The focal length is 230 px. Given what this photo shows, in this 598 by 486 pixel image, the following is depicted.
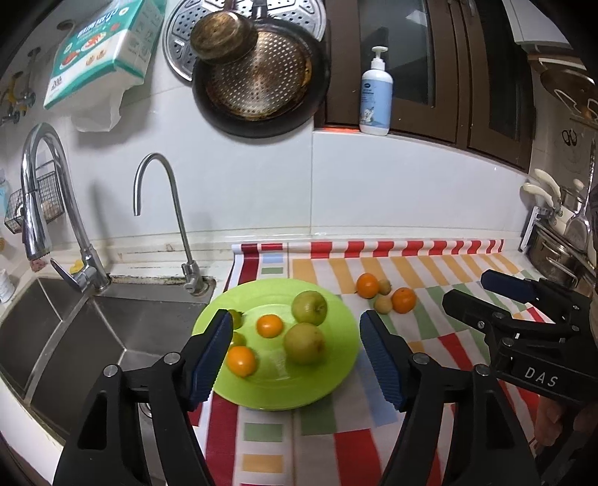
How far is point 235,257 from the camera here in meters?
0.47

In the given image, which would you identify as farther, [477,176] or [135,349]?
[477,176]

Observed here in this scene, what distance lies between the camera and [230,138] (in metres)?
0.36

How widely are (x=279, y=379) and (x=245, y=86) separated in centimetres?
40.9

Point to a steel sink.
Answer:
[93, 337]

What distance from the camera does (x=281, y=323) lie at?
292 millimetres

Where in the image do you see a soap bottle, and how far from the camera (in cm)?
[376, 101], 33.6 cm

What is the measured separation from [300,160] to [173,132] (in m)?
0.25

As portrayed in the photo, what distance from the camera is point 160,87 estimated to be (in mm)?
286

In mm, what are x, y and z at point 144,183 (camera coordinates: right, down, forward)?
(-314, -146, 386)

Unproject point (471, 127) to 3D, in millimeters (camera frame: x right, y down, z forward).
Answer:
(454, -326, 393)

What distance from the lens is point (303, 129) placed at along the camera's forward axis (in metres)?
0.36

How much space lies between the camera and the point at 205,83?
268mm

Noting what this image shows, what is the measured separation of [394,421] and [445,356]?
0.13m

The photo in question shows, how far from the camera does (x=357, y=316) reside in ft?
1.09

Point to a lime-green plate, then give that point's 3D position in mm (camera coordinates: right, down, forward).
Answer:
[284,389], at (-13, 151, 224)

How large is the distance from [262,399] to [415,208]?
456 millimetres

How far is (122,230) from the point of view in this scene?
434 mm

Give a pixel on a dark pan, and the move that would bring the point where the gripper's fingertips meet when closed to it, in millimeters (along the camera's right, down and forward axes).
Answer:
(262,75), offset (-51, -304, 137)

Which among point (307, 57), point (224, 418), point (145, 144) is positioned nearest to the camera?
point (224, 418)
